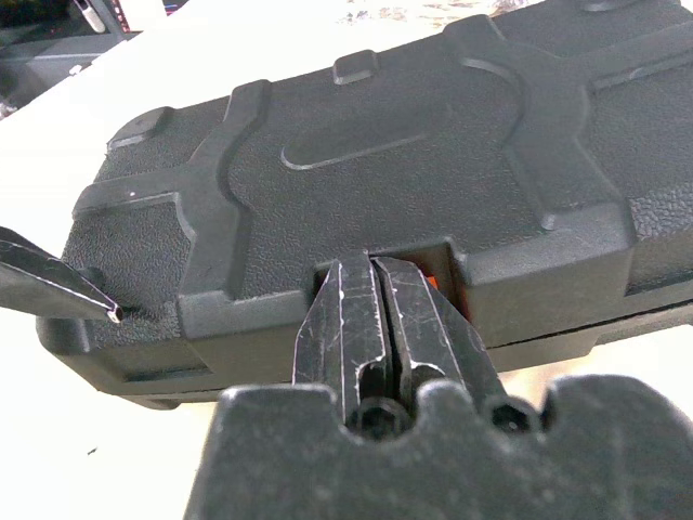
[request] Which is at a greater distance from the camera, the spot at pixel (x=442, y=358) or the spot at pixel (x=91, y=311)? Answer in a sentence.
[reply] I'd go with the spot at pixel (x=91, y=311).
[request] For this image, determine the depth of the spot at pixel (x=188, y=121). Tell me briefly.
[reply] Depth: 18.6 cm.
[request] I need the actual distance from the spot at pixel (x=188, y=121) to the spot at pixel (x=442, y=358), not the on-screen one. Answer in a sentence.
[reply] It's about 16.5 cm.
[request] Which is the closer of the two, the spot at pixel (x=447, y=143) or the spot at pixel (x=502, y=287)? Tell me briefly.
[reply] the spot at pixel (x=502, y=287)
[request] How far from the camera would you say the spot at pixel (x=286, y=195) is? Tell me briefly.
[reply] Roughly 13.1 cm.
